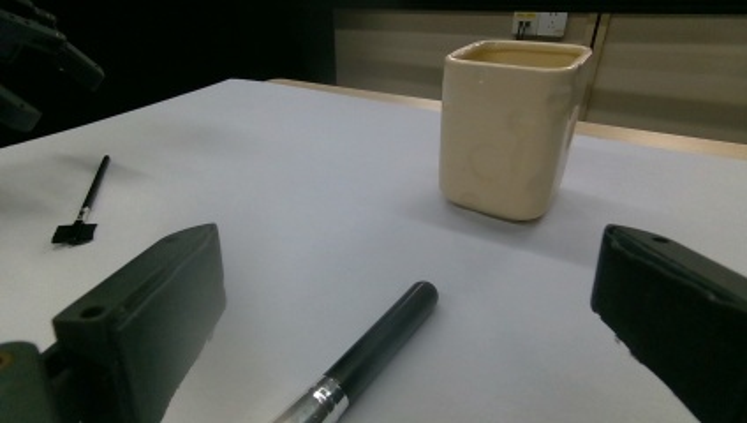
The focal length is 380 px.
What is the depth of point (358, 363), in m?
0.170
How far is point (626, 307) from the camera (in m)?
0.081
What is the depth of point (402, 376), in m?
0.180
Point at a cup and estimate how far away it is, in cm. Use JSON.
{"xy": [515, 81], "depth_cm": 22.4}
